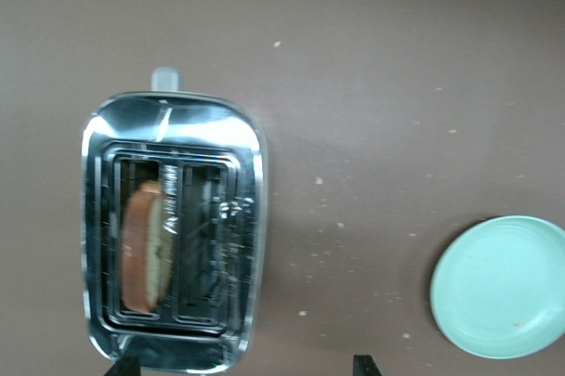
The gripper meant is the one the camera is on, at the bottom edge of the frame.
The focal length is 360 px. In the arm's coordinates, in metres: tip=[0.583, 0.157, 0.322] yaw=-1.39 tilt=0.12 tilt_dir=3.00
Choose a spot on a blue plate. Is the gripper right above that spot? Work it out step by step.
Blue plate: pixel (497, 287)
Where the gripper would land: (271, 225)
Error right in the image ≈ 0.304 m
Error up in the image ≈ -0.090 m
Image right, in the arm's axes = (cos(yaw), sin(yaw)) = (cos(-1.39), sin(-1.39)) = (0.180, -0.984)
Image up, in the arm's axes = (-sin(yaw), cos(yaw)) = (0.984, 0.180)
Move = error right × image right + error up × image up = 0.304 × (0.180, -0.984) + (-0.090) × (0.984, 0.180) = (-0.034, -0.315) m
Target = tip + move = (0.583, 0.157) + (-0.034, -0.315) = (0.549, -0.158) m
Length of the move = √((-0.034)² + (-0.315)²) = 0.317 m
Lined up (within 0.02 m)? 0.317 ≥ 0.02, so no
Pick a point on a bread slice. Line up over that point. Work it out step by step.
Bread slice: pixel (147, 243)
Where the gripper would land: (271, 225)
Error right in the image ≈ -0.085 m
Error up in the image ≈ 0.030 m, after correcting for the viewing angle (in raw pixels, the point is below the landing spot)
Image right, in the arm's axes = (cos(yaw), sin(yaw)) = (cos(-1.39), sin(-1.39)) = (0.180, -0.984)
Image up, in the arm's axes = (-sin(yaw), cos(yaw)) = (0.984, 0.180)
Move = error right × image right + error up × image up = -0.085 × (0.180, -0.984) + 0.030 × (0.984, 0.180) = (0.014, 0.089) m
Target = tip + move = (0.583, 0.157) + (0.014, 0.089) = (0.597, 0.246) m
Length of the move = √(0.014² + 0.089²) = 0.090 m
Lined up before moving (within 0.02 m)? 0.090 ≥ 0.02, so no
